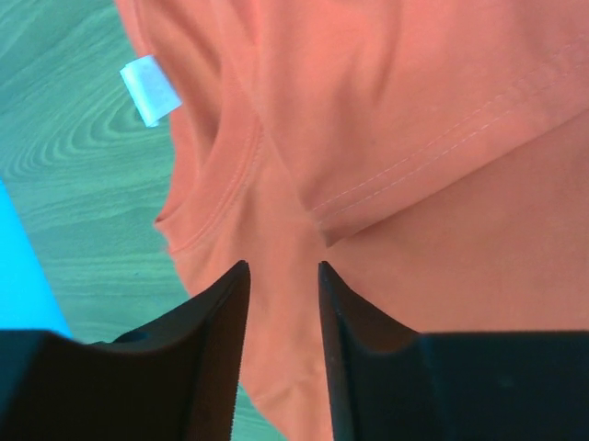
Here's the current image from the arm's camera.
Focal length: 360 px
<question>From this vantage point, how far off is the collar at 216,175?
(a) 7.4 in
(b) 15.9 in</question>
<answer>a</answer>
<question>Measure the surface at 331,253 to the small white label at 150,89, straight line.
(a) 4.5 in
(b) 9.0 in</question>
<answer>a</answer>
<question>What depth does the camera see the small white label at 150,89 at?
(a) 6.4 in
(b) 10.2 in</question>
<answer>a</answer>
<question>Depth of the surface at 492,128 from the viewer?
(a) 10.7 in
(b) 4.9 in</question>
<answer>b</answer>
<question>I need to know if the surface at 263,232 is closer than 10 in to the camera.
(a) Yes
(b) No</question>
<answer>a</answer>
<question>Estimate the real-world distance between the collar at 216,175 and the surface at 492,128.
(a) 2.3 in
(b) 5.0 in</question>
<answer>b</answer>
